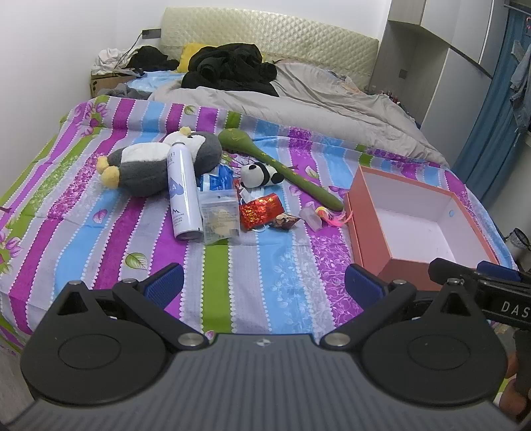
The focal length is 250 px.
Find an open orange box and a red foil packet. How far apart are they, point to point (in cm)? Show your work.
Open orange box: pixel (421, 228), depth: about 61.5 cm
Red foil packet: pixel (261, 210), depth: about 53.3 cm
Difference in the image plane: about 46.5 cm
Depth difference = 61.5 - 53.3 = 8.2 cm
Distance = sqrt(difference in the image plane^2 + depth difference^2) = sqrt(46.5^2 + 8.2^2) = 47.2 cm
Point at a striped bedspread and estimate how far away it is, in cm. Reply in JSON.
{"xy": [259, 278], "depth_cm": 43.4}
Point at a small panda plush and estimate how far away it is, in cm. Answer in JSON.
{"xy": [261, 174], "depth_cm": 60.9}
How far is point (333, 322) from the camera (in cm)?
38.0
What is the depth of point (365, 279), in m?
0.110
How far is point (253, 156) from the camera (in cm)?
72.2
